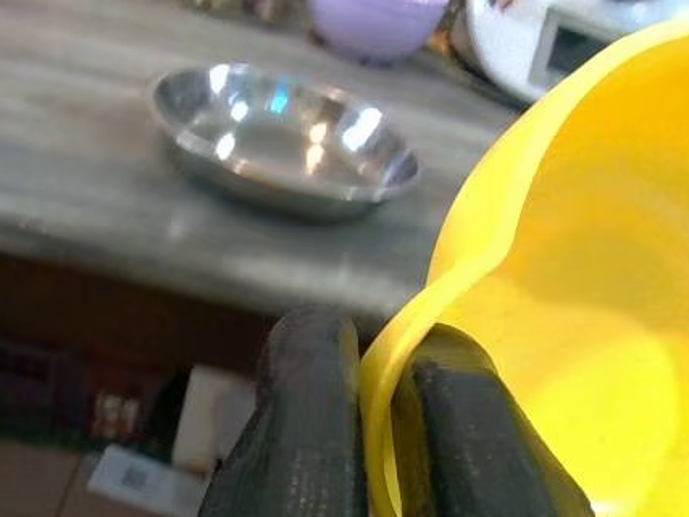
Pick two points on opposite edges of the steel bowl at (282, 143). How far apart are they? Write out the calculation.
Real size ≈ 15.2 cm
Edges: (152, 108), (415, 179)
Size in the image = sqrt((415 - 152)^2 + (179 - 108)^2) = 272 px
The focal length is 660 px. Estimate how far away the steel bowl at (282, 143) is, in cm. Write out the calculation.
Depth = focal length * real size / size in the image = 660 * 15.2 / 272 = 36.9 cm
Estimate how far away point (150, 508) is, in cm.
100.1
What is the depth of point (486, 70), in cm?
66.3
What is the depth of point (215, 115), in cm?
39.4
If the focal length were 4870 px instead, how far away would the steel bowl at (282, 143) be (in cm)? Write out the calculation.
Depth = focal length * real size / size in the image = 4870 * 15.2 / 272 = 272.1 cm
